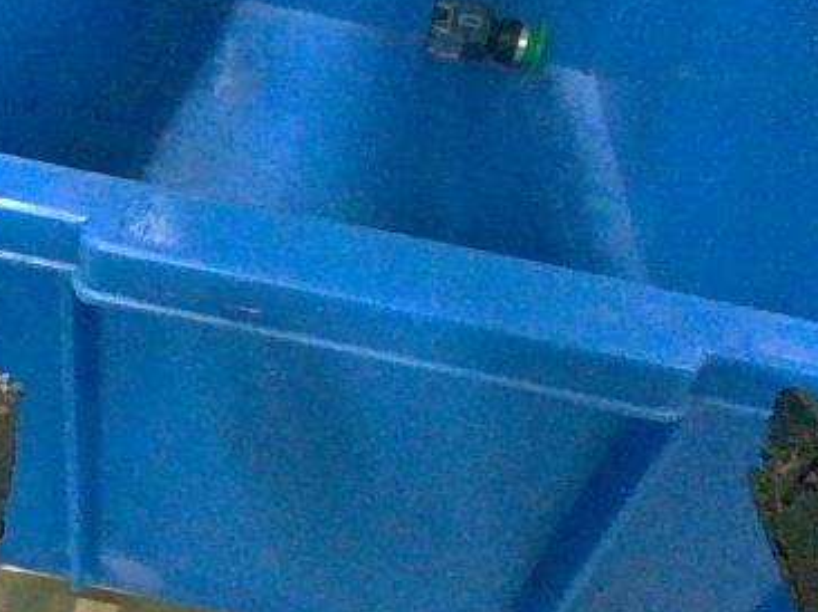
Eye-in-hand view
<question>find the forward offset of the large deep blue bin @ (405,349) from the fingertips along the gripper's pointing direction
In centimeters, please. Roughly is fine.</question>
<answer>The large deep blue bin @ (405,349): 6 centimeters.</answer>
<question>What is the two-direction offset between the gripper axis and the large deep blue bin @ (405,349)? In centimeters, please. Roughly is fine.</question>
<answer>Move 1 centimeter right and 4 centimeters down.</answer>
